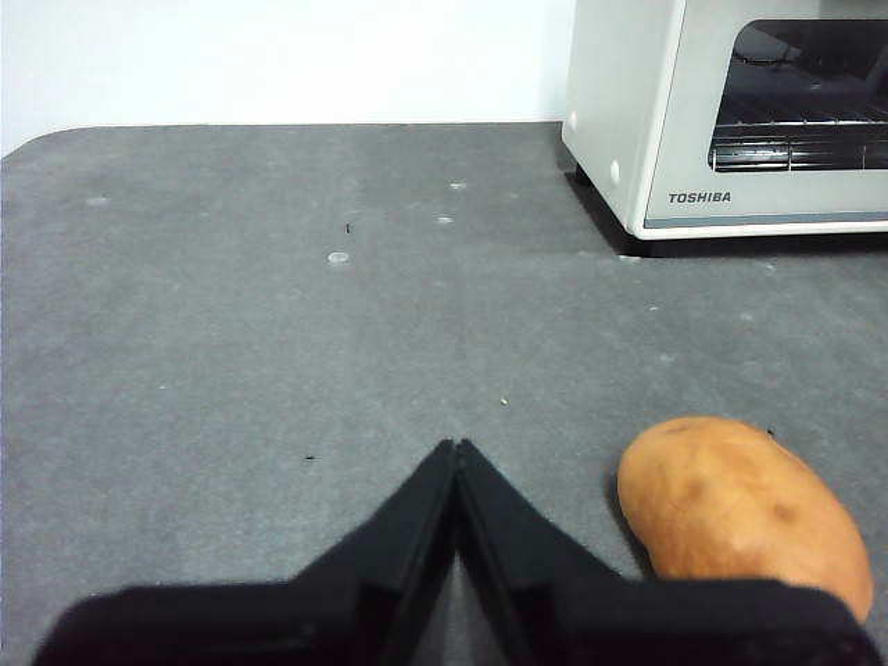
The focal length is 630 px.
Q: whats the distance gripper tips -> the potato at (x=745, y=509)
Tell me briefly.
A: 4.6 in from the fingertips.
